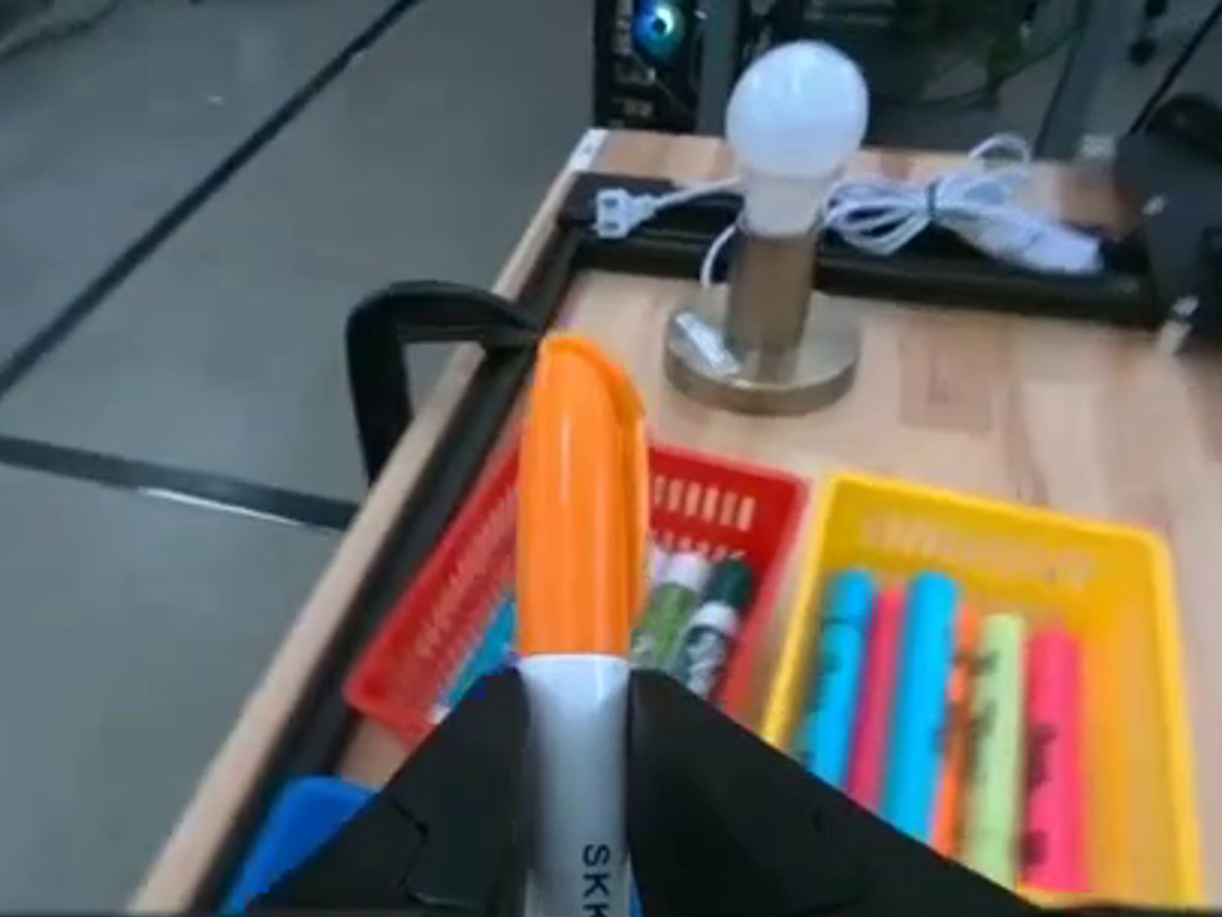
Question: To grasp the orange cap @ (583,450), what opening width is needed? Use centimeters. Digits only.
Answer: 1.4

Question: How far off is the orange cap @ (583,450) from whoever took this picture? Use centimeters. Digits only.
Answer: 10.8

